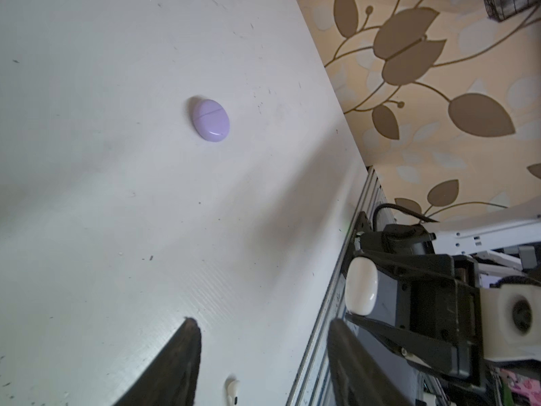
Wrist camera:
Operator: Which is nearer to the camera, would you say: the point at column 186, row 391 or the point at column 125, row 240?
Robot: point at column 186, row 391
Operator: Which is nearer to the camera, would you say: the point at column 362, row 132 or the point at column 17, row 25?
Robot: point at column 17, row 25
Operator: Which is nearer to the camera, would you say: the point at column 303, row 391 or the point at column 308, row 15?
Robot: point at column 303, row 391
